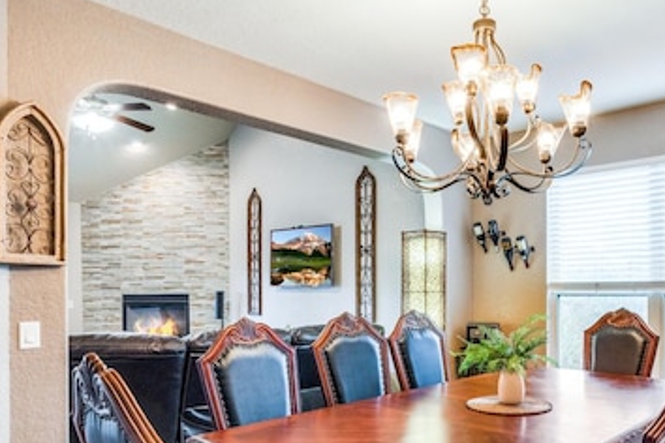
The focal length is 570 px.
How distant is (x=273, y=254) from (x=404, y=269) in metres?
2.59

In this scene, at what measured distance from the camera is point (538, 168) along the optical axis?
16.2ft

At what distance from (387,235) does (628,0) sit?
3717 mm

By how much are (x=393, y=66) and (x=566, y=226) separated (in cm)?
206

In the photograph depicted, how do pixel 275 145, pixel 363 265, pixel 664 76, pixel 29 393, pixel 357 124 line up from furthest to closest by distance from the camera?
1. pixel 275 145
2. pixel 363 265
3. pixel 357 124
4. pixel 664 76
5. pixel 29 393

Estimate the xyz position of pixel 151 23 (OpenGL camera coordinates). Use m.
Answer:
(-0.92, 1.02, -3.35)

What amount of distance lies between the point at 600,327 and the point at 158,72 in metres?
2.93

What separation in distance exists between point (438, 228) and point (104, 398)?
415 cm

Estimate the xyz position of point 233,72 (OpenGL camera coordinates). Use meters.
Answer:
(-0.55, 0.87, -3.68)

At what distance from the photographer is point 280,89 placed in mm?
3910

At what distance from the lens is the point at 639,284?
412cm

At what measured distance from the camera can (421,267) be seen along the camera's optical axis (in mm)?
5078

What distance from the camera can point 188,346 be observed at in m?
3.87

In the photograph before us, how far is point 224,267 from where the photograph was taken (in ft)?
28.0

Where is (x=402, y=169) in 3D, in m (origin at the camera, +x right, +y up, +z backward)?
(0.35, 0.24, -2.77)

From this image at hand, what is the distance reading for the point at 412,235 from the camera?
205 inches

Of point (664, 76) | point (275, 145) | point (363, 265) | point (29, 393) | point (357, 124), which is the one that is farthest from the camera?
point (275, 145)

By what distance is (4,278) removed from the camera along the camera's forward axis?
2.75 metres

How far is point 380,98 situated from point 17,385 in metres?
2.90

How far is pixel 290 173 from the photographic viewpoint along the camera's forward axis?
7.49m

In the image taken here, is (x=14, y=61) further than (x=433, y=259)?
No

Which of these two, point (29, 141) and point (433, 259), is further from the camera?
point (433, 259)

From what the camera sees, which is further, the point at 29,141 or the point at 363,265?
the point at 363,265
